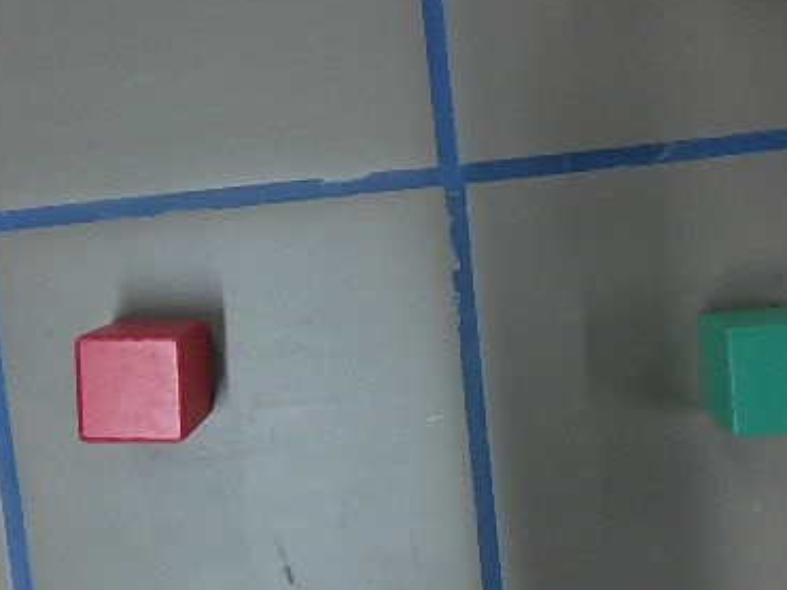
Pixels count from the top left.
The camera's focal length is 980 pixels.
Which direction, left or right, is a sideways-moving arm going if it passes over the red block at pixel [145, 370] before the green block at pixel [771, 359]?
A. left
B. right
B.
To carry the green block at pixel [771, 359] over to the red block at pixel [145, 370], should the arm head toward the left side of the frame?
A. no
B. yes
B.
